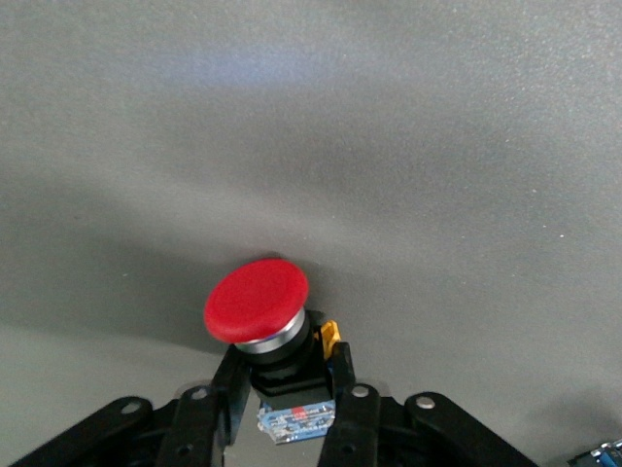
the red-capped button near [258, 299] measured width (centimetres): 3.6
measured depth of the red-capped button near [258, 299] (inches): 5.1
